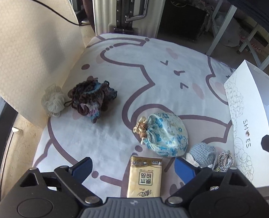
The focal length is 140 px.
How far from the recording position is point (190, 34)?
69.5 cm

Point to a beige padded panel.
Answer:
[21, 55]

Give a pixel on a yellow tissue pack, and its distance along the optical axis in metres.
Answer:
(145, 177), 0.200 metres

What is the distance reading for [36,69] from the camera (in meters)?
0.24

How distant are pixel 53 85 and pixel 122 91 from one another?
6.38 inches

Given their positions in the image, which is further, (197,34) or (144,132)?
(197,34)

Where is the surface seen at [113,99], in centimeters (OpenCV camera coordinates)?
(-4.5, -2.0, 29.7)

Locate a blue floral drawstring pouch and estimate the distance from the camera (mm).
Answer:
[165,135], 236 mm

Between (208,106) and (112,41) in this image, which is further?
(112,41)

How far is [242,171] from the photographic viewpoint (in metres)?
0.20

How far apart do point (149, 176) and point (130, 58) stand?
0.981ft

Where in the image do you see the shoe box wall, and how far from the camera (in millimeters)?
(247,120), 238 millimeters

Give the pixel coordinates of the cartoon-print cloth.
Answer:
(115, 79)

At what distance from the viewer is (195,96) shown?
0.32 metres

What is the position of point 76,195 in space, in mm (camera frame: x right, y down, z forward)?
(-30, 44, 57)

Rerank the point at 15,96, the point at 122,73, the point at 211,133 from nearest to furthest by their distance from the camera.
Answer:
the point at 15,96
the point at 211,133
the point at 122,73

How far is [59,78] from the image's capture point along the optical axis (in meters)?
0.30

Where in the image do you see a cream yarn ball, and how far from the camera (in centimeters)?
(53,101), 26.0 centimeters

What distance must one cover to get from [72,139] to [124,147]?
10.6cm

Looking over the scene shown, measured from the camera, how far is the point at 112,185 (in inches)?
8.31

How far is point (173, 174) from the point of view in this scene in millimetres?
224

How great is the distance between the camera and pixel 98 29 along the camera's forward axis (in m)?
0.46

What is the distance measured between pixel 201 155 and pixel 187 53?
321 millimetres
